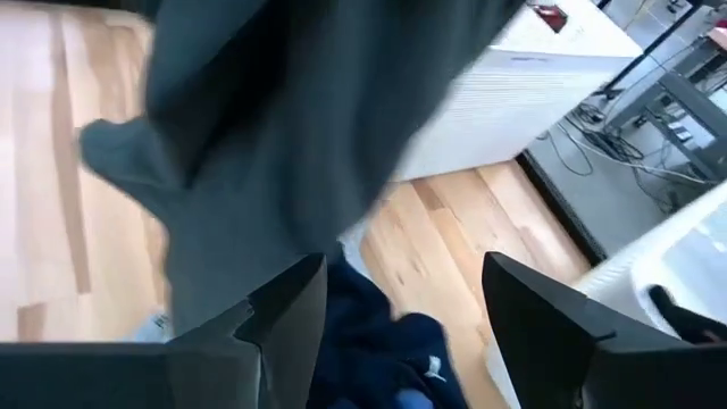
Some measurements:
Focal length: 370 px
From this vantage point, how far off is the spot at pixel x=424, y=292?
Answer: 404mm.
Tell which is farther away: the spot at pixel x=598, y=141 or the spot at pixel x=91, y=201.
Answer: The spot at pixel x=598, y=141.
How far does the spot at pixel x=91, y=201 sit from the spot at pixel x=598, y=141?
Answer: 3255mm.
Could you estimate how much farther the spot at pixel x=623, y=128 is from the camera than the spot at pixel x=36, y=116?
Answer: 2713mm.
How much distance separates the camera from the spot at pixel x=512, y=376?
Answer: 87mm.
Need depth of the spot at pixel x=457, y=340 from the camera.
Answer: 386mm.
